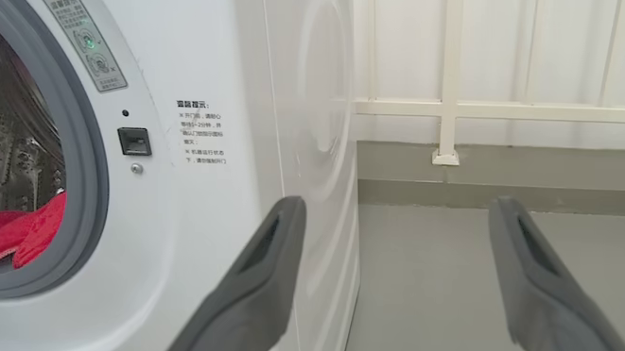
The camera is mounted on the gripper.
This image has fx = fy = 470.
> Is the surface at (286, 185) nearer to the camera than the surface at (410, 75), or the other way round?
The surface at (286, 185)
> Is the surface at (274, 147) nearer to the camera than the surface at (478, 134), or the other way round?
The surface at (274, 147)
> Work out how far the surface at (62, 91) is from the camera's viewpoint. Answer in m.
0.36 m
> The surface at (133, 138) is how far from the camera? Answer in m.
0.37 m
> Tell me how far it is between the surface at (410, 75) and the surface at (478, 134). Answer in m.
0.29 m
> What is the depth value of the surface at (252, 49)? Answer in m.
0.33 m
